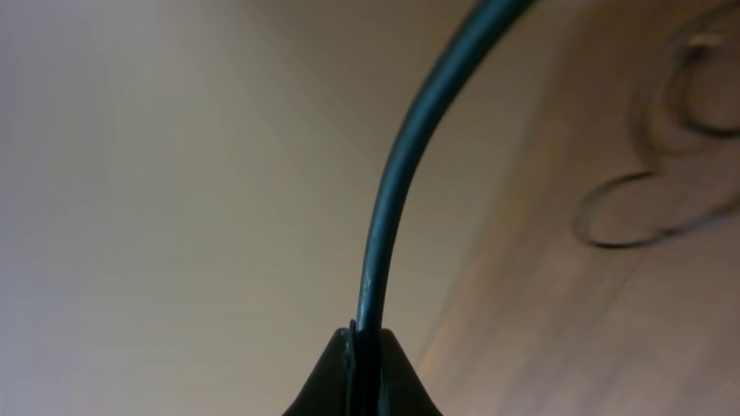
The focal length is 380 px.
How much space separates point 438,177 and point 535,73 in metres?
0.203

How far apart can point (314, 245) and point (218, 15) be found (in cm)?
32.4

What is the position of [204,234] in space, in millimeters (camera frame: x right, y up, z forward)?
(-230, -37, 524)

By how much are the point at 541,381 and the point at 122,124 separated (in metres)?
0.607

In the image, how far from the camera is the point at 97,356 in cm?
54.5

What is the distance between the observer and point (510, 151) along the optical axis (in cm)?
58.9

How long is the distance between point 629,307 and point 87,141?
64.8 centimetres

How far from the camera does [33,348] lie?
0.514 m

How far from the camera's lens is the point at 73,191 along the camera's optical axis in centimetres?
46.3

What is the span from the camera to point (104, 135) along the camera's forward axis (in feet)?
1.476

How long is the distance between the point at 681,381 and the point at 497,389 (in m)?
0.238

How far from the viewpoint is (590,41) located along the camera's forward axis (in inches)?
21.53

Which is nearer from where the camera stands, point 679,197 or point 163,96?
point 679,197

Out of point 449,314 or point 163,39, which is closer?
point 163,39

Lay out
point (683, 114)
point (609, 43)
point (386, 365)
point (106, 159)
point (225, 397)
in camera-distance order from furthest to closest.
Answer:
point (225, 397) > point (609, 43) > point (106, 159) > point (683, 114) > point (386, 365)

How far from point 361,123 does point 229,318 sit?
1.167 ft

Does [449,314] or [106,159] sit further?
[449,314]

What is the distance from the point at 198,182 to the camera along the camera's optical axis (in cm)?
49.7

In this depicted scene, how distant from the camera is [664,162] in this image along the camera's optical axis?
16.40 inches

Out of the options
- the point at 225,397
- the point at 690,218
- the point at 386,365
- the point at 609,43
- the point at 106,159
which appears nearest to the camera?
the point at 386,365

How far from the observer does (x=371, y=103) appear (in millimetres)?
513

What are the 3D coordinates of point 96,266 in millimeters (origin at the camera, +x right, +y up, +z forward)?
(-368, -79, 503)

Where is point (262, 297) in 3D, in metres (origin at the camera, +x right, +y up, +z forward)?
(-0.166, -0.136, 0.581)
